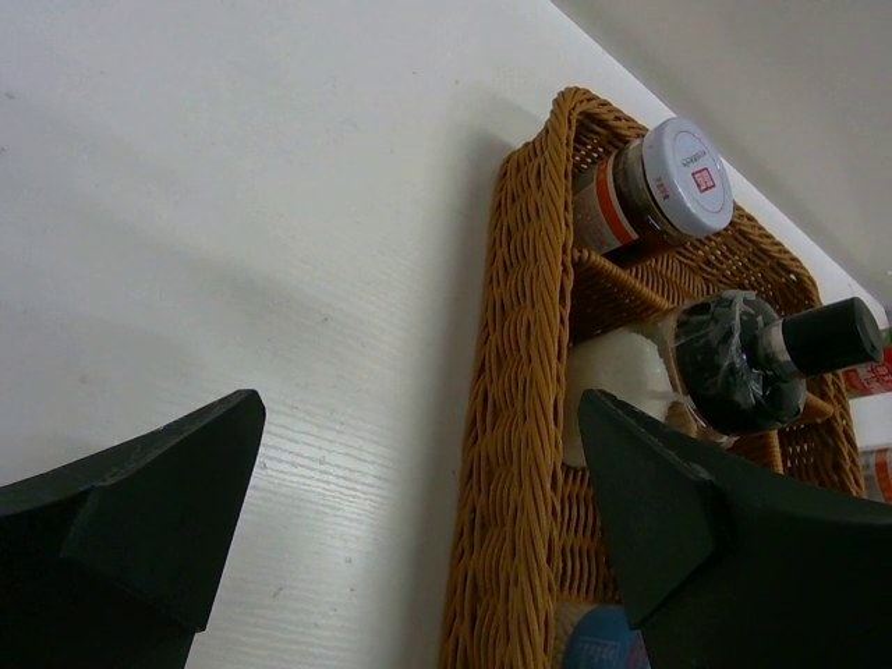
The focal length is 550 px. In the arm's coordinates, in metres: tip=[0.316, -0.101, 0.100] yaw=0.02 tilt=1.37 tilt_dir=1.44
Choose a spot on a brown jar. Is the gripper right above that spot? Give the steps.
Brown jar: pixel (658, 194)
Spot straight below the gripper: (294, 461)
Gap right in the image ≈ 0.126 m
Gap up in the image ≈ 0.123 m
Image right, in the arm's axes = (cos(yaw), sin(yaw)) = (cos(0.02), sin(0.02)) = (1.000, 0.020)
Image up, in the arm's axes = (-sin(yaw), cos(yaw)) = (-0.020, 1.000)
Move = gap right * image right + gap up * image up = 0.126 * (1.000, 0.020) + 0.123 * (-0.020, 1.000) = (0.124, 0.126) m
Goal = tip + move = (0.316, -0.101) + (0.124, 0.126) = (0.440, 0.025) m
Distance to move = sqrt(0.124^2 + 0.126^2) = 0.177 m
Lined up (within 0.02 m)? 0.177 >= 0.02, so no
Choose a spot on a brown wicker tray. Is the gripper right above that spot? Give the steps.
Brown wicker tray: pixel (527, 551)
Spot straight below the gripper: (294, 461)
Gap right in the image ≈ 0.069 m
Gap up in the image ≈ -0.034 m
Image right, in the arm's axes = (cos(yaw), sin(yaw)) = (cos(0.02), sin(0.02)) = (1.000, 0.020)
Image up, in the arm's axes = (-sin(yaw), cos(yaw)) = (-0.020, 1.000)
Move = gap right * image right + gap up * image up = 0.069 * (1.000, 0.020) + (-0.034) * (-0.020, 1.000) = (0.070, -0.033) m
Goal = tip + move = (0.316, -0.101) + (0.070, -0.033) = (0.386, -0.134) m
Distance to move = sqrt(0.070^2 + (-0.033)^2) = 0.077 m
Lined up (within 0.02 m)? 0.077 >= 0.02, so no
